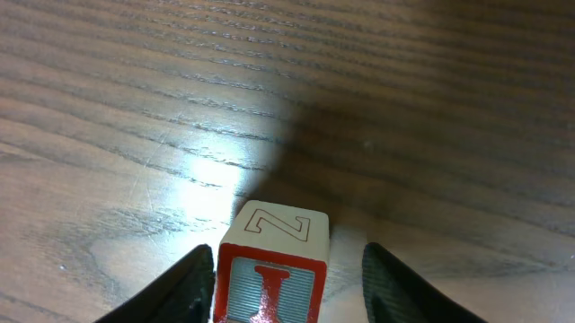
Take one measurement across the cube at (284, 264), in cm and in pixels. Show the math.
True size ≈ 3.0 cm
Endpoints: (219, 260), (326, 268)
Apparent size = √((326 - 219)² + (268 - 260)²) = 107 px
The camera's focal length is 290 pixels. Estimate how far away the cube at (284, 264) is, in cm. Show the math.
Depth = focal length · true size / apparent size = 290 · 3.0 / 107 = 8.1 cm
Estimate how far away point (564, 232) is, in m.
0.096
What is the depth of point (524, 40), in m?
0.084
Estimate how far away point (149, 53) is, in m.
0.099
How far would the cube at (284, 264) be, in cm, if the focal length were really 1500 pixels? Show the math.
Depth = focal length · true size / apparent size = 1500 · 3.0 / 107 = 42.1 cm
